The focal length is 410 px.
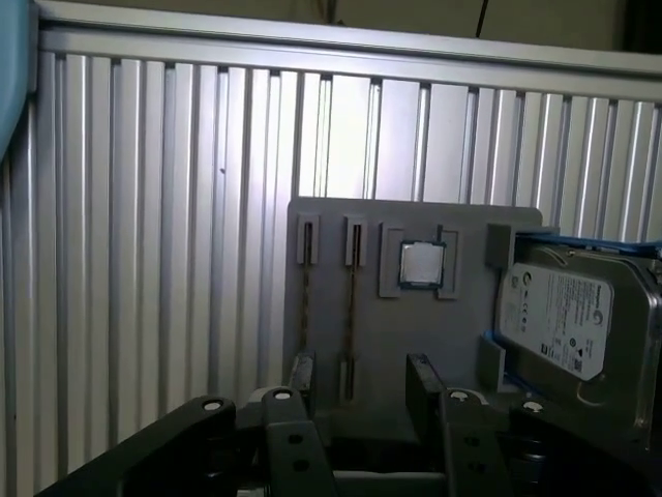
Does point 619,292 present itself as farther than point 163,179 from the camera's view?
No

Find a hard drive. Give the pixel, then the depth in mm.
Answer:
[564,322], 247 mm

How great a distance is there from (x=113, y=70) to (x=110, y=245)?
0.133 metres

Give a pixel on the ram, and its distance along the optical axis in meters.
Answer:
(354, 295), 0.321 meters

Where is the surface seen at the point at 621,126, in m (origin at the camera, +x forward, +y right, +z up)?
(0.334, 0.239, 0.105)

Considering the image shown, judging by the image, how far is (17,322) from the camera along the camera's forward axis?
320 millimetres

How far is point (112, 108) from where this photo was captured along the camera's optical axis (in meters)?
0.308

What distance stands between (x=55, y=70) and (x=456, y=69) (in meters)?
0.306

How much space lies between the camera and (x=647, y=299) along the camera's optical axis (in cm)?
19.2

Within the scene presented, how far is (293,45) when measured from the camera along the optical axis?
313 millimetres

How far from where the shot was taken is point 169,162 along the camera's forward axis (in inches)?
12.40

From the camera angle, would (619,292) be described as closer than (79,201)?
Yes

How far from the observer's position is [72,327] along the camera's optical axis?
0.323 m

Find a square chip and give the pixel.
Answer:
(421, 264)

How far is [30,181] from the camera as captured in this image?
310mm

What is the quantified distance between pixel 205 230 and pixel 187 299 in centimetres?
5.7

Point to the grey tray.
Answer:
[393, 322]

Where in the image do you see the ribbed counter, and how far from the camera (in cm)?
[156,260], 32.1 cm

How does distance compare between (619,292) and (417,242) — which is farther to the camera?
(417,242)

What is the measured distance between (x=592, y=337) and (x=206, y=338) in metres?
0.268

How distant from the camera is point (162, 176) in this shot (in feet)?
1.036

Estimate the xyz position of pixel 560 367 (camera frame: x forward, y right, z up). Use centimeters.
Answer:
(25.0, 14.1, -7.0)
